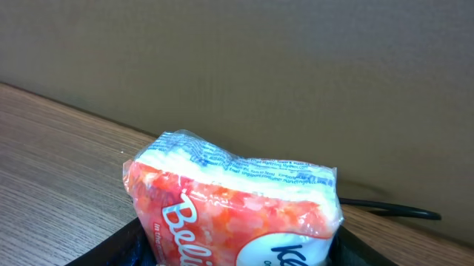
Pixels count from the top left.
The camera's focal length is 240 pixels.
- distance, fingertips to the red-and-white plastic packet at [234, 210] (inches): 1.3
